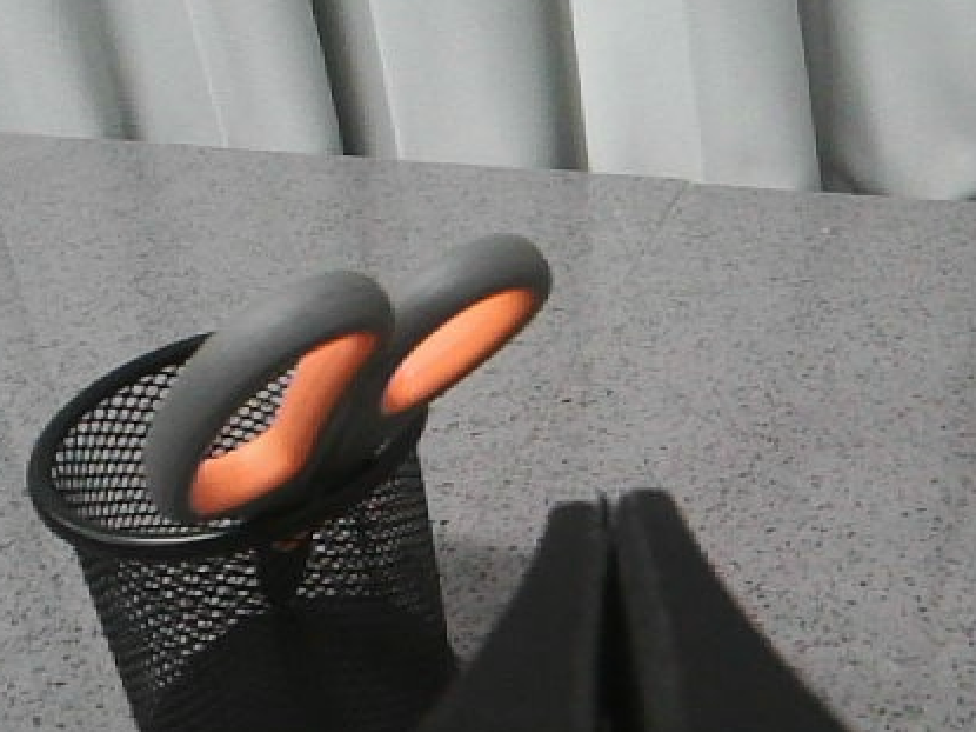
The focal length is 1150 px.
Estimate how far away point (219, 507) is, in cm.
21.8
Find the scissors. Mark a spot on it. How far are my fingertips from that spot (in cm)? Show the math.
Where the fingertips would meet: pixel (622, 582), depth ≈ 11.7 cm
Scissors: pixel (368, 358), depth ≈ 19.7 cm
Ahead = object depth − fingertip depth = 19.7 − 11.7 = 8.0 cm
Right of the fingertips ≈ -4.3 cm
Down from the fingertips ≈ -1.7 cm
Straight-line distance = √(ahead² + right² + down²) = √(8.0² + (-4.3)² + (-1.7)²) = 9.2 cm
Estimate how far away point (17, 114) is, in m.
0.739
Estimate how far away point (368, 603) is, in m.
0.260
